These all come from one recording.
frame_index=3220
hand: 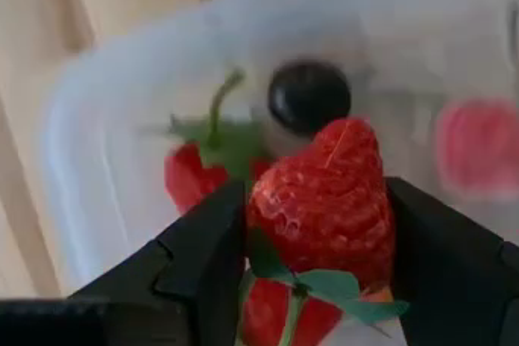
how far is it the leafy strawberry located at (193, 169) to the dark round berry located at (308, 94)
about 4.4 cm
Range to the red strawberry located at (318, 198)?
about 9.0 cm
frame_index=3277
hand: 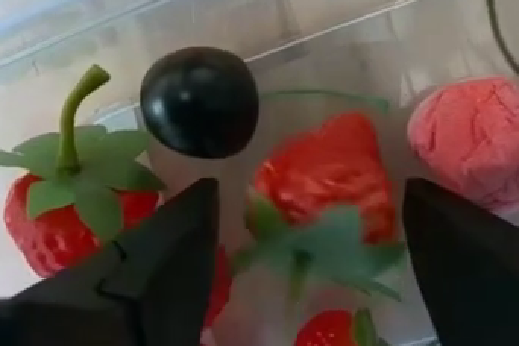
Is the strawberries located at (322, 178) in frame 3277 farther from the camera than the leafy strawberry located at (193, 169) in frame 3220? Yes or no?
no
